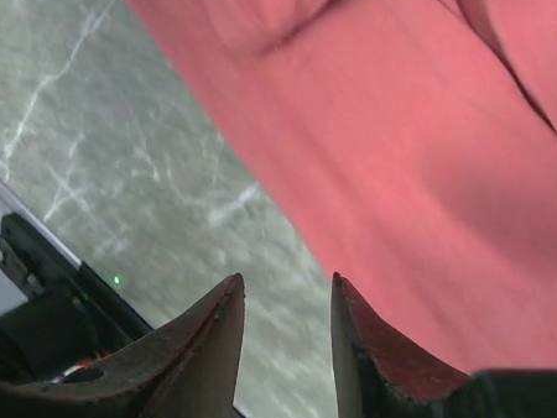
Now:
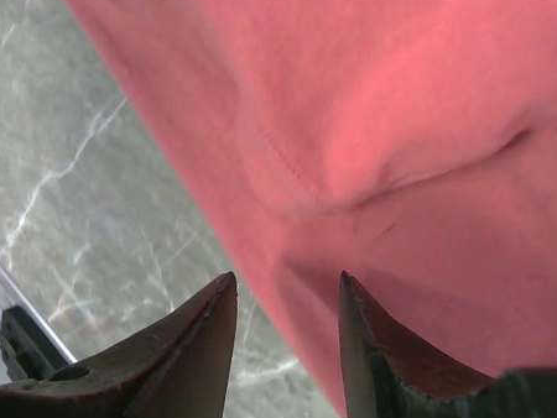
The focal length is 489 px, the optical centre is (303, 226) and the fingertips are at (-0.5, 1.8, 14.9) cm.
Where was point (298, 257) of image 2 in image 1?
[250, 90]
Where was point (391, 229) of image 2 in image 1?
[310, 56]
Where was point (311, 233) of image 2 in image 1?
[257, 67]
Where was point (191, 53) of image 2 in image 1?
out of view
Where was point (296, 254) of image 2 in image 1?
[247, 87]
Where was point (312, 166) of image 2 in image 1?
[255, 4]
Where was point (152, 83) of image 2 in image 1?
out of view
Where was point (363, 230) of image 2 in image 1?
[295, 61]
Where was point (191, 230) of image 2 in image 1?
[169, 99]
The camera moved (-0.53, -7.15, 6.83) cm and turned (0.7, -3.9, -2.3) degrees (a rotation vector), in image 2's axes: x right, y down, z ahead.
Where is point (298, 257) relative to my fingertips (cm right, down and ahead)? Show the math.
Match in image 1: (250, 90)
Lens distortion: small
Corrected for the turn = (250, 90) rotated by (-0.7, 3.9, 2.3) degrees = (289, 96)
Parallax in y = 96 − 257 = -161 px
Pixels from centre = 96 − 226 = -130 px
Depth = (focal length × move down − pixels from centre × move ahead) ÷ parallax = (489 × (-7.15) − (-130) × 6.83) ÷ (-161) = (-3496.35 − (-887.9)) ÷ (-161) = -2608.45 ÷ (-161) = 16.2 cm
Right of the camera = (x − centre x) × depth ÷ focal length = (298 − 303) × 16.2 ÷ 489 = -0.2 cm
Down from the camera = (y − centre y) × depth ÷ focal length = (257 − 226) × 16.2 ÷ 489 = 1.0 cm
From the fingertips = (right, down, depth) − fingertips = (-0.2, 1.0, 16.2) − (-0.5, 1.8, 14.9) = (0.3, -0.8, 1.3) cm
Would closing now pinch that exact spot? maybe
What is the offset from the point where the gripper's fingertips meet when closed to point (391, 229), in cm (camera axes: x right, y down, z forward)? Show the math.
Match in image 1: (310, 56)
Lens distortion: small
Corrected for the turn = (310, 56) rotated by (-0.7, 3.9, 2.3) degrees = (350, 63)
Parallax in y = 63 − 229 = -166 px
Pixels from centre = 63 − 226 = -163 px
Depth = (focal length × move down − pixels from centre × move ahead) ÷ parallax = (489 × (-7.15) − (-163) × 6.83) ÷ (-166) = (-3496.35 − (-1113.29)) ÷ (-166) = -2383.06 ÷ (-166) = 14.4 cm
Right of the camera = (x − centre x) × depth ÷ focal length = (391 − 303) × 14.4 ÷ 489 = 2.6 cm
Down from the camera = (y − centre y) × depth ÷ focal length = (229 − 226) × 14.4 ÷ 489 = 0.1 cm
From the fingertips = (right, down, depth) − fingertips = (2.6, 0.1, 14.4) − (-0.5, 1.8, 14.9) = (3.1, -1.7, -0.5) cm
Would closing now pinch that exact spot? maybe
